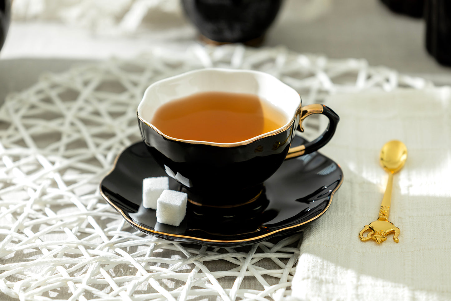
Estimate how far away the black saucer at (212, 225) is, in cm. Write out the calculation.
Edge pixels: (99, 188), (330, 202)
Actual size across the view ≈ 15.1 cm
Size in pixels = √((330 - 99)² + (202 - 188)²) = 231 px
Focal length ≈ 1070 px
Distance = focal length × actual size / size in pixels = 1070 × 15.1 / 231 = 69.9 cm
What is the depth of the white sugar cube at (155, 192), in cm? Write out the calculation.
Edge pixels: (155, 177), (155, 209)
Actual size across the view ≈ 2.1 cm
Size in pixels = 209 - 177 = 32 px
Distance = focal length × actual size / size in pixels = 1070 × 2.1 / 32 = 70.2 cm
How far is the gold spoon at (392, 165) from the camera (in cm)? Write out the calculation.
Edge pixels: (393, 139), (378, 244)
Actual size across the view ≈ 7.1 cm
Size in pixels = √((393 - 378)² + (244 - 139)²) = 106 px
Distance = focal length × actual size / size in pixels = 1070 × 7.1 / 106 = 71.7 cm
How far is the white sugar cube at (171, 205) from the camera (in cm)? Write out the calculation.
Edge pixels: (171, 190), (171, 225)
Actual size across the view ≈ 2.3 cm
Size in pixels = 225 - 190 = 35 px
Distance = focal length × actual size / size in pixels = 1070 × 2.3 / 35 = 70.3 cm
